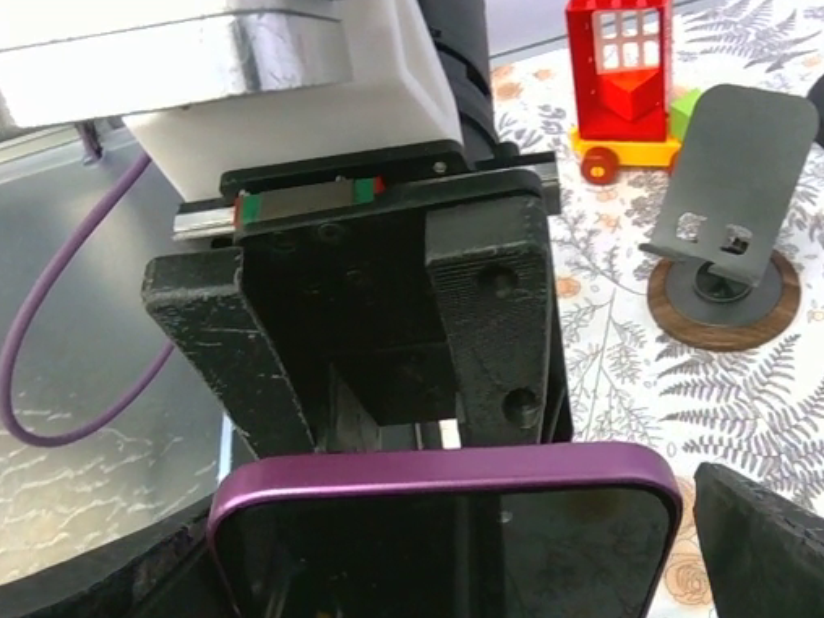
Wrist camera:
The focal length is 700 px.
Measured along the approach axis, the fingertips are short of the wooden disc seen at (716, 339) by 21.6 cm.
From the end effector fingertips to the purple-edged phone seen at (440, 575) it is 3.8 cm.
With respect to the fingers, the wooden disc seen at (716, 339) is located on the right.
